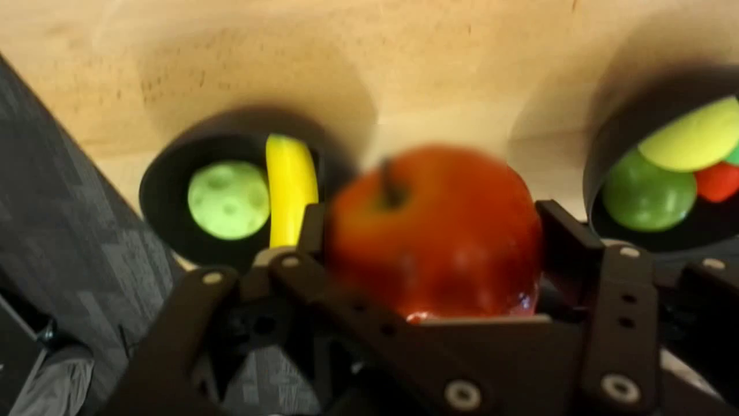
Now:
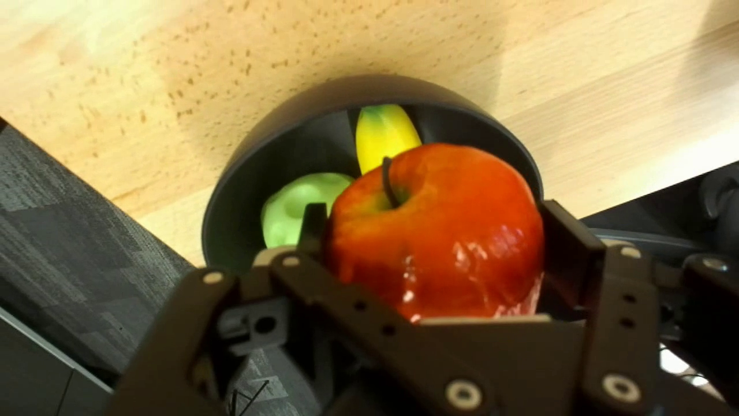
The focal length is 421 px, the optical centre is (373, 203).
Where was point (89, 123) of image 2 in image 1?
[78, 88]
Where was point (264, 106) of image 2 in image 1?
[207, 108]
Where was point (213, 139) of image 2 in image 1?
[166, 120]
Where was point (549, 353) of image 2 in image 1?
on the gripper
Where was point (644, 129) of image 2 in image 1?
hidden
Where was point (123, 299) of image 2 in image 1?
[52, 228]
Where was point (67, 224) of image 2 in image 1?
[12, 142]
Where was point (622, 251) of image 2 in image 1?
on the gripper
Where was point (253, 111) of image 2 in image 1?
[199, 110]
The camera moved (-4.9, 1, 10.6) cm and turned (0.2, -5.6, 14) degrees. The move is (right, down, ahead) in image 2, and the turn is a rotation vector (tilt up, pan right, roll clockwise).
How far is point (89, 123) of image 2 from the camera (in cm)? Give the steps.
Match in image 1: (78, 88)
Lens distortion: small
With the camera's turn undone = (78, 88) rotated by (-0.2, 5.6, -14) degrees = (118, 162)
Parallax in y = 162 − 123 = 39 px
Pixels from centre = 162 − 203 = -41 px
Depth = (focal length × move down − pixels from centre × move ahead) / parallax = (421 × 1 − (-41) × 10.6) / 39 = (421 − (-434.6)) / 39 = 855.6 / 39 = 21.9 cm
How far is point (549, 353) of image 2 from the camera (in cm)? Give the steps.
Match in image 1: it moves with the camera, so can't triangulate
Depth by eye ≈ 8.6 cm
